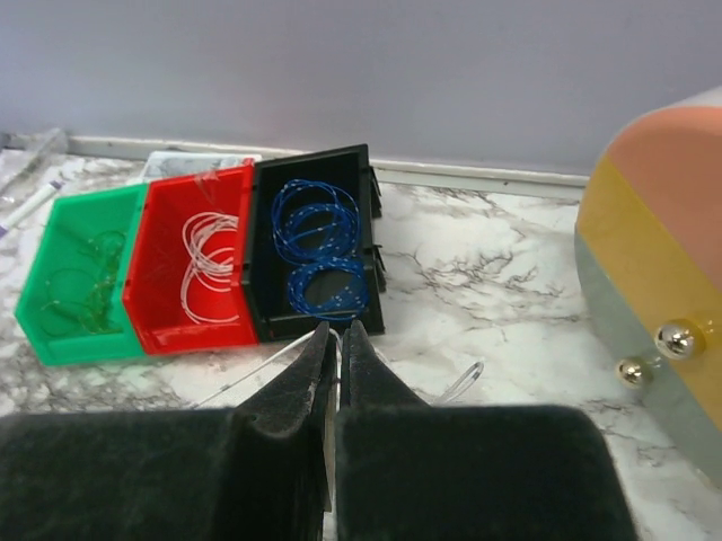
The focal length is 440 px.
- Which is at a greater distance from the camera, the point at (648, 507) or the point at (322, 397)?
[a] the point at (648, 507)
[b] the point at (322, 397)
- [a]
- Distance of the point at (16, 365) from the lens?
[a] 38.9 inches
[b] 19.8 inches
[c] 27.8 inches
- [b]
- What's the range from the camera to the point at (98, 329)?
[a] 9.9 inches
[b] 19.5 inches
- [b]
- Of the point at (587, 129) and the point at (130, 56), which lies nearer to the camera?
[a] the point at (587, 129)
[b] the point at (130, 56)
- [a]
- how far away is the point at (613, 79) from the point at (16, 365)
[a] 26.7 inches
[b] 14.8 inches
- [a]
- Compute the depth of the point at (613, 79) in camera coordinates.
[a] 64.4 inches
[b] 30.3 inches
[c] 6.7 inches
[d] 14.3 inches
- [d]
